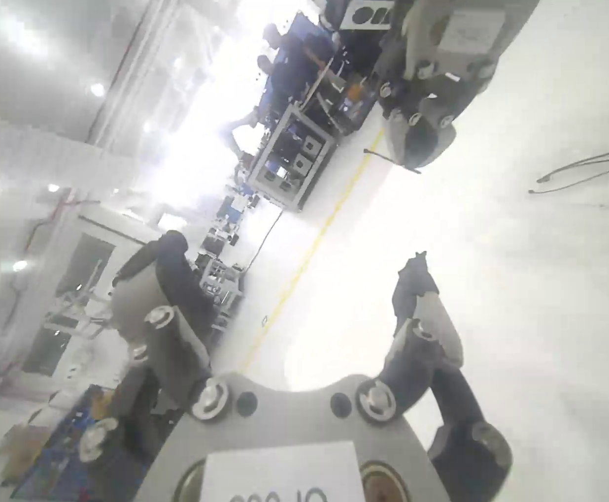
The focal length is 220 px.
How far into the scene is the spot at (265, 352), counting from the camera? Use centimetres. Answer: about 221.4 centimetres
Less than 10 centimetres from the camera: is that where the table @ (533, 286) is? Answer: nope
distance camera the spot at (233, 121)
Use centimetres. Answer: about 322.8 centimetres
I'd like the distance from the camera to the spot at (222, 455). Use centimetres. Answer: about 5.0 centimetres
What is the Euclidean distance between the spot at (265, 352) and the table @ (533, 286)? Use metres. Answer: about 2.296 metres
